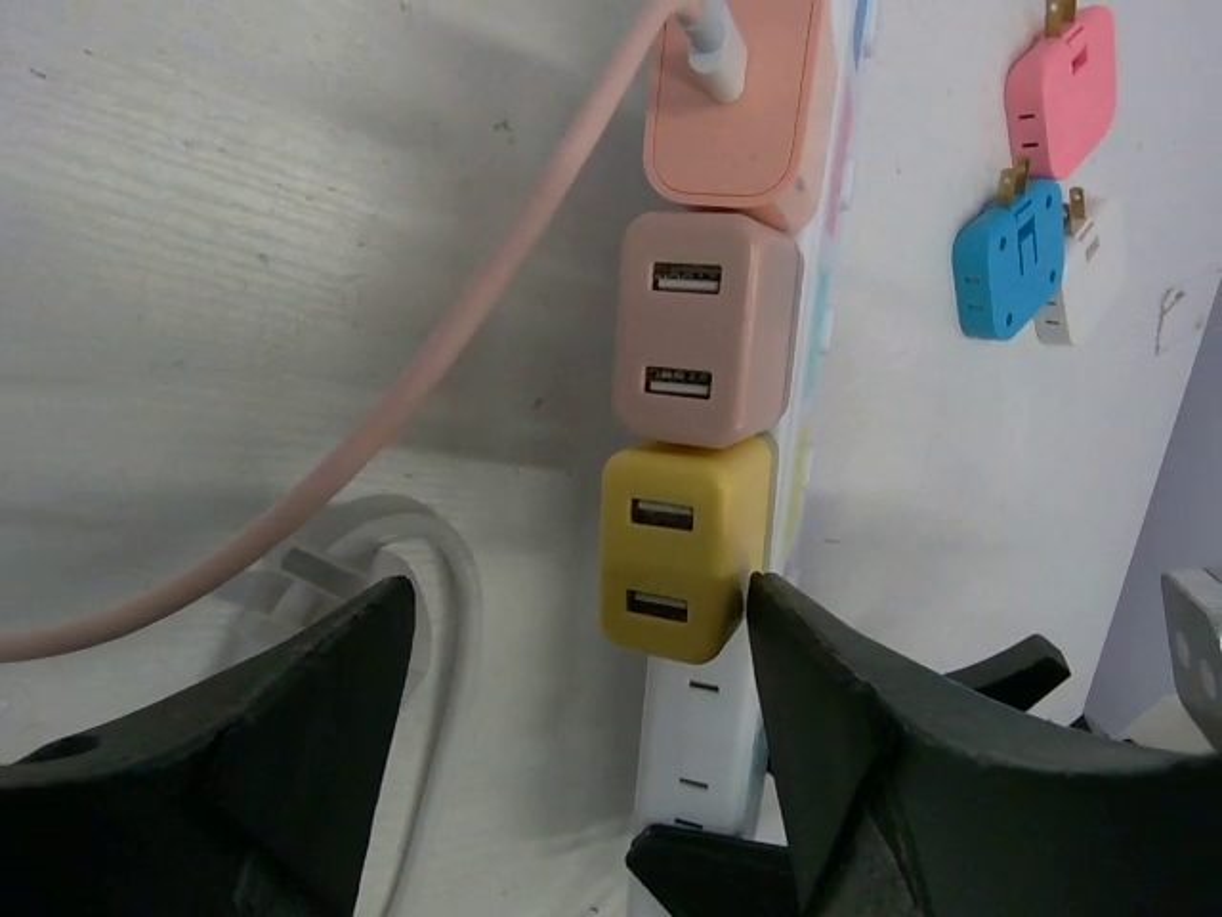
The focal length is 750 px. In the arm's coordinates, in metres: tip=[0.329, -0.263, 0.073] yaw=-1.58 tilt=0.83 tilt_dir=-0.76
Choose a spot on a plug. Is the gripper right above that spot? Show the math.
Plug: pixel (686, 554)
Going straight down, the gripper lands at: (448, 505)
Gap right in the picture ≈ 0.013 m
Gap up in the picture ≈ 0.009 m, after correcting for the viewing angle (in raw pixels, the point is below the landing spot)
Picture right, in the arm's axes = (cos(yaw), sin(yaw)) = (cos(-1.58), sin(-1.58)) = (-0.009, -1.000)
Picture up, in the arm's axes = (-sin(yaw), cos(yaw)) = (1.000, -0.009)
Move = gap right × picture right + gap up × picture up = 0.013 × (-0.009, -1.000) + 0.009 × (1.000, -0.009) = (0.009, -0.013) m
New position = tip + move = (0.329, -0.263) + (0.009, -0.013) = (0.338, -0.276) m
Length of the move = √(0.009² + (-0.013)²) = 0.016 m
Lined up (within 0.02 m)? 0.016 < 0.02, so yes
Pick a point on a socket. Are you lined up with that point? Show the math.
Socket: pixel (692, 755)
Going straight down, the gripper lands at: (448, 505)
Gap right in the picture ≈ 0.041 m
Gap up in the picture ≈ -0.063 m
Picture right, in the arm's axes = (cos(yaw), sin(yaw)) = (cos(-1.58), sin(-1.58)) = (-0.009, -1.000)
Picture up, in the arm's axes = (-sin(yaw), cos(yaw)) = (1.000, -0.009)
Move = gap right × picture right + gap up × picture up = 0.041 × (-0.009, -1.000) + (-0.063) × (1.000, -0.009) = (-0.063, -0.040) m
New position = tip + move = (0.329, -0.263) + (-0.063, -0.040) = (0.266, -0.303) m
Length of the move = √((-0.063)² + (-0.040)²) = 0.075 m
Lined up (within 0.02 m)? 0.075 ≥ 0.02, so no
